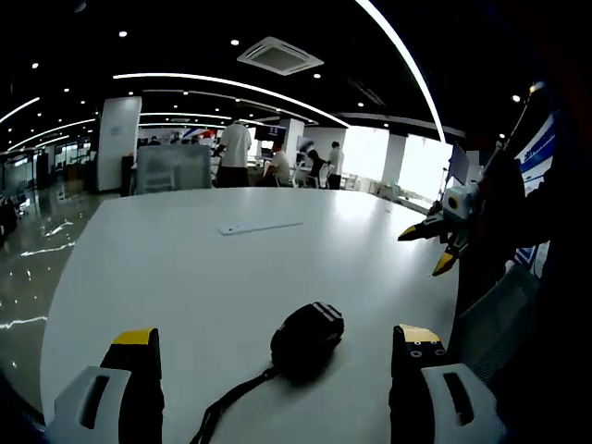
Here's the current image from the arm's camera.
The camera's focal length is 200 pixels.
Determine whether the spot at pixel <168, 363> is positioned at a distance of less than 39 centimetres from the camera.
yes
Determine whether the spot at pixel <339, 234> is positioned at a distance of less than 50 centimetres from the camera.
no
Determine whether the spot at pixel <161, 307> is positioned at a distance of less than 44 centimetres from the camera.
yes
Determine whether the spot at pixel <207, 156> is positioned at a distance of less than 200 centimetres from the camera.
yes
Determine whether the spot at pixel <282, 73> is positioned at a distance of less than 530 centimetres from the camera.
yes
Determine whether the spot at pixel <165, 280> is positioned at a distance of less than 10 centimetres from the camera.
no
